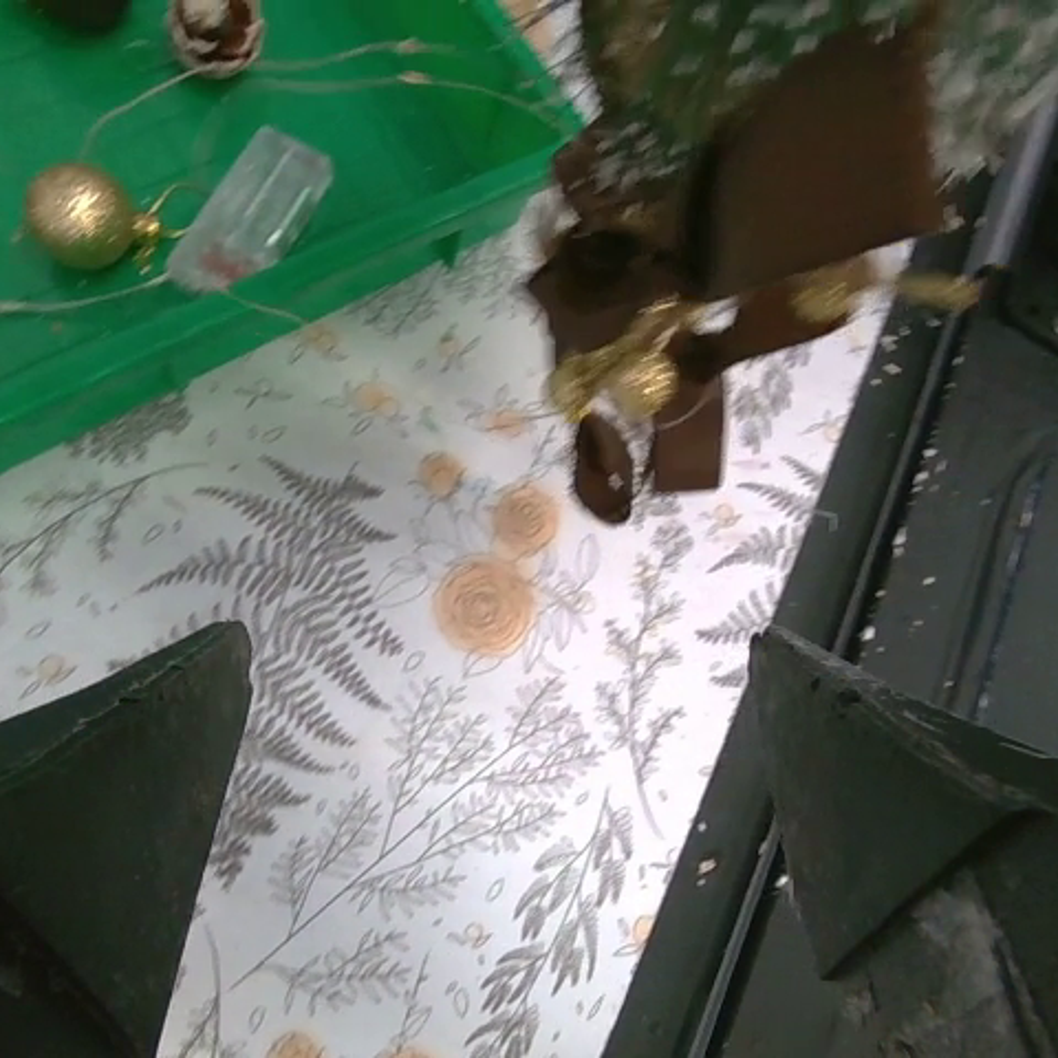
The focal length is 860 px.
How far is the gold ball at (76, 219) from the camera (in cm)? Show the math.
Actual span: about 3.6 cm
Opposite edges: (44, 248), (116, 183)
Apparent span = sqrt((116 - 44)^2 + (248 - 183)^2) = 97 px
Depth = focal length * actual span / apparent span = 860 * 3.6 / 97 = 31.9 cm
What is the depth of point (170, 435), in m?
0.332
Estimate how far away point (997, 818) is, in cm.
7.5
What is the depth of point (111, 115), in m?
0.358
